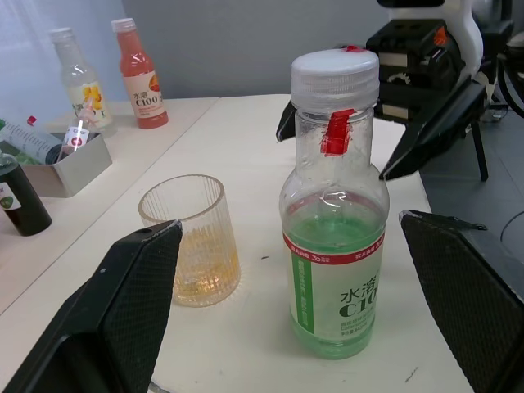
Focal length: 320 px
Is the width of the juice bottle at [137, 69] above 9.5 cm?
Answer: No.
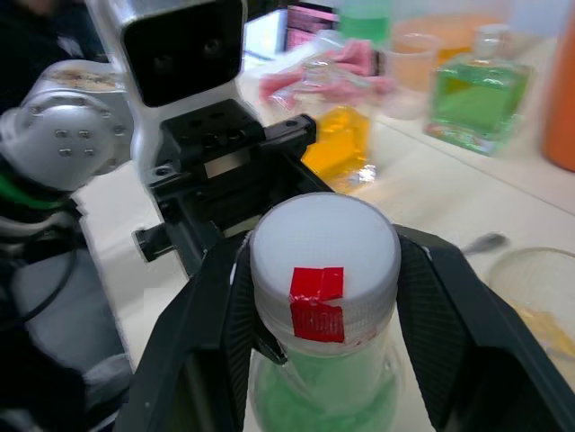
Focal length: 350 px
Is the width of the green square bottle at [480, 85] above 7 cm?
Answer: Yes.
